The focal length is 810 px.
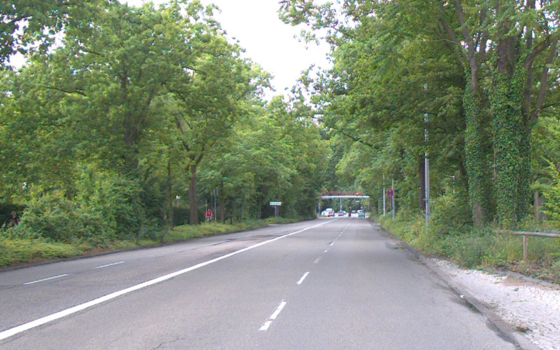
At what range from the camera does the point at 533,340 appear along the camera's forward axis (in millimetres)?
8833

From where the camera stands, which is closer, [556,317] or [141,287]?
[556,317]

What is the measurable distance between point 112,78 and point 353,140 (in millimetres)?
24055

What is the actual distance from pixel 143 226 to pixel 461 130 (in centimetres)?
1984

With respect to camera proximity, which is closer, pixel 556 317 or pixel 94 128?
pixel 556 317

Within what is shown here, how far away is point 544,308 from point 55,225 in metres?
23.7

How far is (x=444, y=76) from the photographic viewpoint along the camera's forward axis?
24806mm

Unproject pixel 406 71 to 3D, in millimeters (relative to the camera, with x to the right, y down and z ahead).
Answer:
(4177, -3263, 26727)

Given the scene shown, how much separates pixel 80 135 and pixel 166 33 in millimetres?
6447

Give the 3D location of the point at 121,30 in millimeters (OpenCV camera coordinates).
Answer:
(-7841, -6819, 41900)

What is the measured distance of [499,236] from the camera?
63.2 ft

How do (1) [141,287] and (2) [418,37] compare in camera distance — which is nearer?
(1) [141,287]

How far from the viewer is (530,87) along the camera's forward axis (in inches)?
983

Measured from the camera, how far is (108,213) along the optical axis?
1475 inches

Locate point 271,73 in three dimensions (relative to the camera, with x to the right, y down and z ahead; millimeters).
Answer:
(-549, -6588, 56013)

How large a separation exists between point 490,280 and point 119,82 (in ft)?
110

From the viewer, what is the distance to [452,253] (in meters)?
21.7

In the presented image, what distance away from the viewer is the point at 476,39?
2504 cm

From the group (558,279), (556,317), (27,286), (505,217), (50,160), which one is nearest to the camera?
(556,317)

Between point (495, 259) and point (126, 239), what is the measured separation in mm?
24171

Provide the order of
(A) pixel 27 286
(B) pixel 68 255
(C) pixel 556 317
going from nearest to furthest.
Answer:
(C) pixel 556 317, (A) pixel 27 286, (B) pixel 68 255

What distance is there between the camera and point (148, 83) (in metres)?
41.2

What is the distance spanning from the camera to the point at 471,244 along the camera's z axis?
19.3 meters
